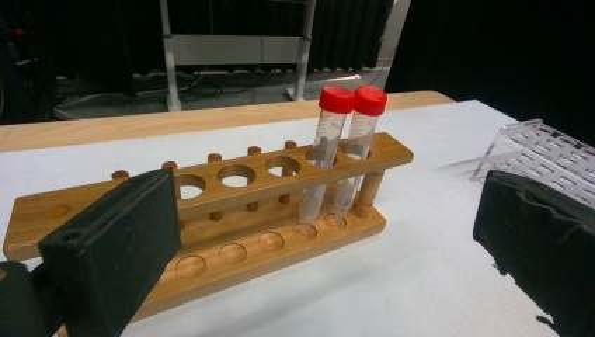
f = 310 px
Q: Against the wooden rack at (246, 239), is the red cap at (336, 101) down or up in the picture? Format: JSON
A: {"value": "up"}
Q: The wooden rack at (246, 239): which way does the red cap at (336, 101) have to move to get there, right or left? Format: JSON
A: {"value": "left"}
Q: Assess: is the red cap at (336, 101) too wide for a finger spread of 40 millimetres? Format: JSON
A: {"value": false}
